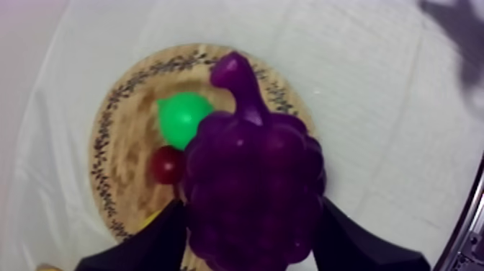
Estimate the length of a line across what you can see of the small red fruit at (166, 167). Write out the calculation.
Real size ≈ 4.5 cm
Endpoints: (166, 146), (166, 184)
Size in the image = 184 − 146 = 38 px
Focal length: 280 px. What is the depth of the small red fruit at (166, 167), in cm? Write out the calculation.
Depth = focal length × real size ÷ size in the image = 280 × 4.5 ÷ 38 = 33.2 cm
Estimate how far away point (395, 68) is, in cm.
31.4
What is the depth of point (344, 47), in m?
0.327
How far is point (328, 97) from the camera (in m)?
0.331
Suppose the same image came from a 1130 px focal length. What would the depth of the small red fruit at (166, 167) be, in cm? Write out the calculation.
Depth = focal length × real size ÷ size in the image = 1130 × 4.5 ÷ 38 = 133.8 cm
